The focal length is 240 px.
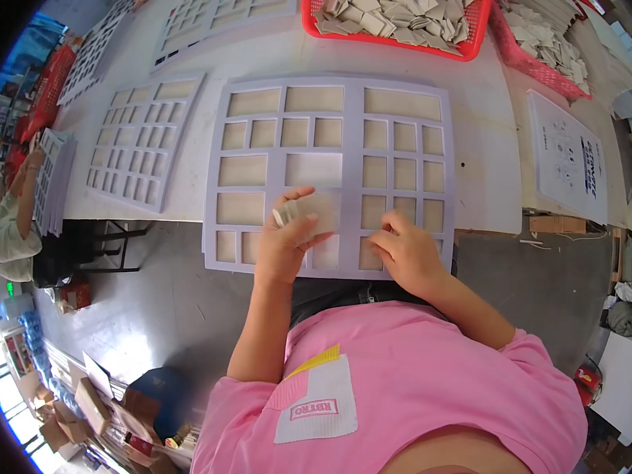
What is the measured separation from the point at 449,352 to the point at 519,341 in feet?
0.51

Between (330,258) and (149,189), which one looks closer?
(330,258)

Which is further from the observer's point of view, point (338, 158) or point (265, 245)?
point (338, 158)

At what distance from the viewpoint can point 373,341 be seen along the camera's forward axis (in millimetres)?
255

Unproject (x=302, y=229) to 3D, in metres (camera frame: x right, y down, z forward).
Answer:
(-0.017, -0.010, 0.309)

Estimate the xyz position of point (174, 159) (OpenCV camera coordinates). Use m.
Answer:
(-0.318, -0.171, 0.458)

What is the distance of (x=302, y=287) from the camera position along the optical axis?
1.487 feet

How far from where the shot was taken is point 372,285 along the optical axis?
0.41 metres

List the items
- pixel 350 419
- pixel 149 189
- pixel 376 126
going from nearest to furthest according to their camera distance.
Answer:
pixel 350 419 < pixel 376 126 < pixel 149 189

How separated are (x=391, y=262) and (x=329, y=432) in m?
0.23

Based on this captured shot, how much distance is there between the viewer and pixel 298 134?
376mm

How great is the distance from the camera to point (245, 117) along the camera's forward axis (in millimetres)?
380

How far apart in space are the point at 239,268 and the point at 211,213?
0.11m

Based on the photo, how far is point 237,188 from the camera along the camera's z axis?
389 millimetres

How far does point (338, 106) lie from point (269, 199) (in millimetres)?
195

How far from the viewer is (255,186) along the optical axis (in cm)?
38.7

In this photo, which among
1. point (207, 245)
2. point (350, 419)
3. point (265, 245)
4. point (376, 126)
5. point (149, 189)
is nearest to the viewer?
point (350, 419)

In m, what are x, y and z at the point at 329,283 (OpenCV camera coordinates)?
(0.024, 0.084, 0.438)

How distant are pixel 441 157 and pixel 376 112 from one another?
0.13 metres

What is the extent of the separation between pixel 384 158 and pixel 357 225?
0.386ft

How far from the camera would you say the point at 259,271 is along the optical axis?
0.31 meters

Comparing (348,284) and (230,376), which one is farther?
(348,284)

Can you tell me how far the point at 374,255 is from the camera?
38.0 cm
